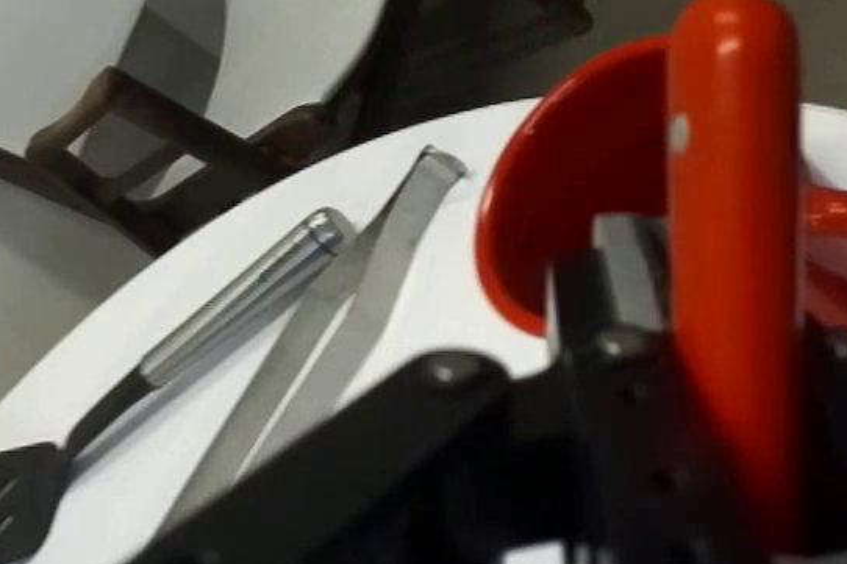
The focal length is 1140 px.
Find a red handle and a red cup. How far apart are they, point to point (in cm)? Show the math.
Red handle: at (730, 57), depth ≈ 11.6 cm
Red cup: at (578, 171), depth ≈ 34.1 cm
Gap in the image plane ≈ 1.9 cm
Depth gap = 34.1 - 11.6 = 22.5 cm
Total distance = sqrt(gap in the image plane^2 + depth gap^2) = sqrt(1.9^2 + 22.5^2) = 22.6 cm
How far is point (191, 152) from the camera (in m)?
1.295
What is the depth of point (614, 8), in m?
1.790
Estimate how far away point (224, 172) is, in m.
1.333
